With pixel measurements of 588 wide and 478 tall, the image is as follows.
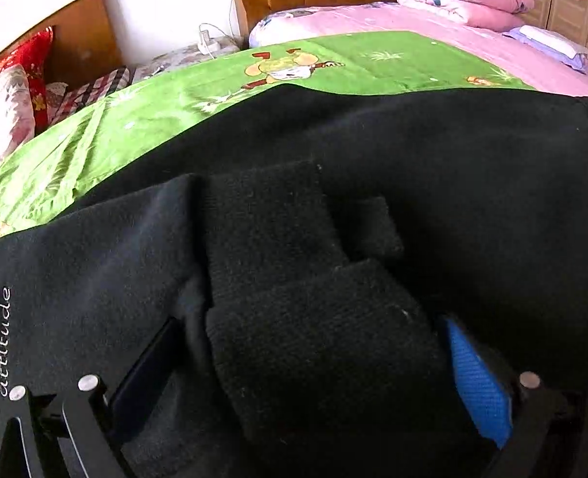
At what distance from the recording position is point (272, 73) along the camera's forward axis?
1.071 feet

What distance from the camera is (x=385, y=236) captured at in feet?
0.409

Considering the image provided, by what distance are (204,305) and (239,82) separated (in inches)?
11.75

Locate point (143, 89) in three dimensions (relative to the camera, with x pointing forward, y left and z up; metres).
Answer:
(0.360, 0.221, 0.216)

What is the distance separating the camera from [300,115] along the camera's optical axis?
0.677 feet

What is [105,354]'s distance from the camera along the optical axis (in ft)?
0.319

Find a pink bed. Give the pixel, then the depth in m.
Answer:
[481, 27], 0.900 m

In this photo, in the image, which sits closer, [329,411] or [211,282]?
[329,411]

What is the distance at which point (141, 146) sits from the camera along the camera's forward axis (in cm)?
25.1

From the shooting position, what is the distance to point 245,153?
18.8 cm

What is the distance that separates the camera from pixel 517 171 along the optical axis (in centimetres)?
16.0

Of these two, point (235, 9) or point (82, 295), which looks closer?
point (82, 295)

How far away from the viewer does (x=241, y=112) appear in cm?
20.5

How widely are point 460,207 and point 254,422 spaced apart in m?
0.150

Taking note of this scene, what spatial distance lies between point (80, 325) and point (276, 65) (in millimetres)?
356

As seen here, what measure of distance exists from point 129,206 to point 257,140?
95 mm

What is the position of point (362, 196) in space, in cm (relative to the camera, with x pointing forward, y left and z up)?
(16.3, -3.7, 2.4)
